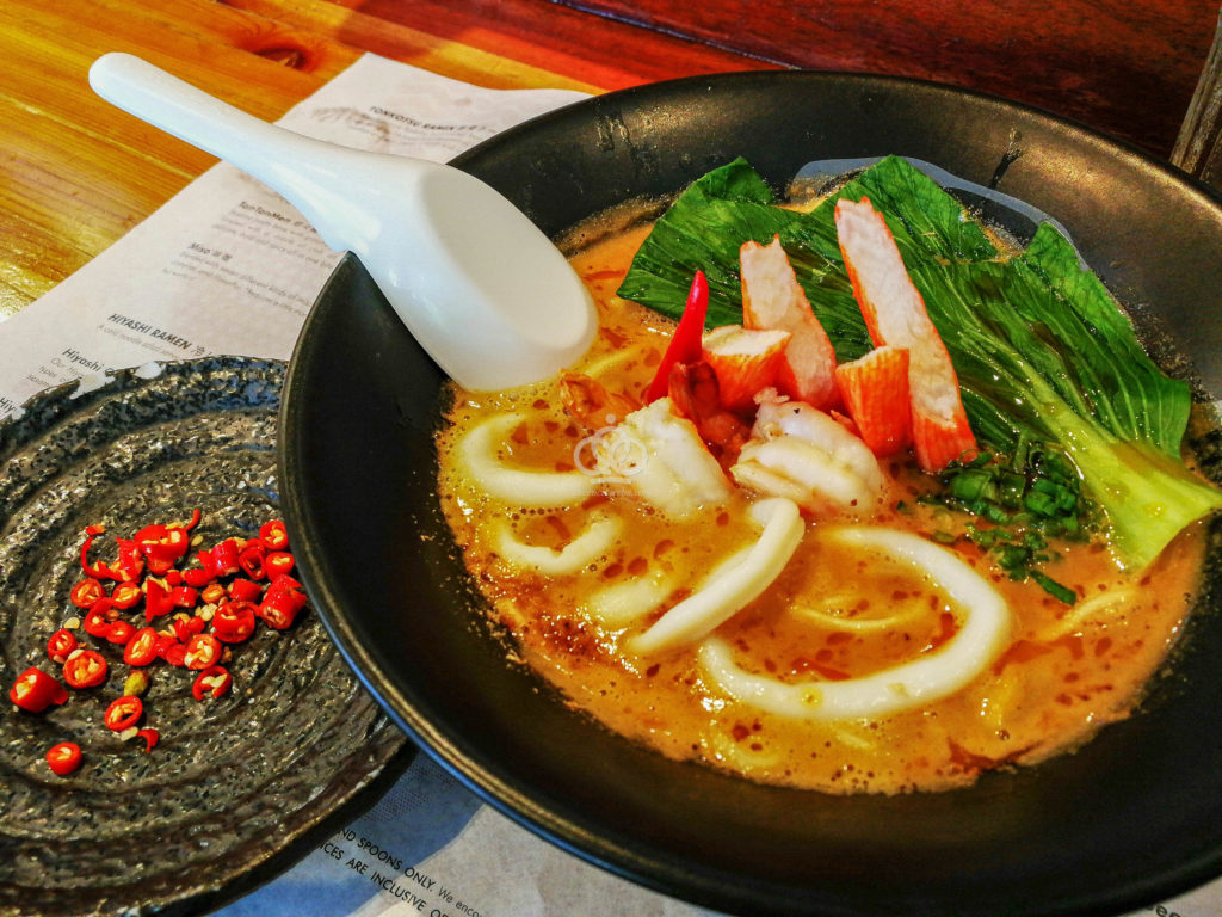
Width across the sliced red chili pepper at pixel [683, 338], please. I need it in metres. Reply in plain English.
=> The true width of the sliced red chili pepper at pixel [683, 338] is 0.007 metres.
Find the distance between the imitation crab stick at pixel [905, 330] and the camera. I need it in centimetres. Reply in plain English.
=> The imitation crab stick at pixel [905, 330] lies at roughly 25.9 centimetres from the camera.
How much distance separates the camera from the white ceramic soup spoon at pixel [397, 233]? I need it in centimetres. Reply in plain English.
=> The estimated depth of the white ceramic soup spoon at pixel [397, 233] from the camera is 26.6 centimetres.
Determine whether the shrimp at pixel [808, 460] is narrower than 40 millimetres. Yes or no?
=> Yes
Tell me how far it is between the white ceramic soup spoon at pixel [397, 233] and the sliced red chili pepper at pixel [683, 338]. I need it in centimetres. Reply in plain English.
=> The white ceramic soup spoon at pixel [397, 233] and the sliced red chili pepper at pixel [683, 338] are 7.0 centimetres apart.
